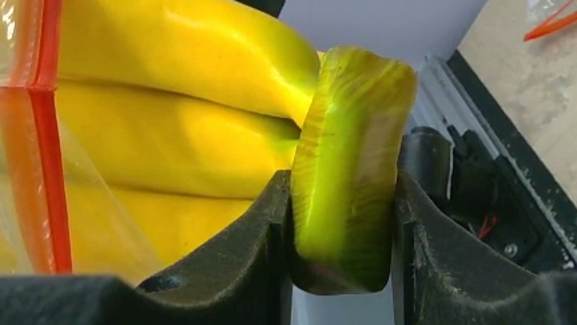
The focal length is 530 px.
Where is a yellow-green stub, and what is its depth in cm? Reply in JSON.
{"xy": [346, 157], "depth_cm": 11.5}
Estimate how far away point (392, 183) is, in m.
0.12
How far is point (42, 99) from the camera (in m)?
0.15
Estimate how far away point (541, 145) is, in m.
0.59
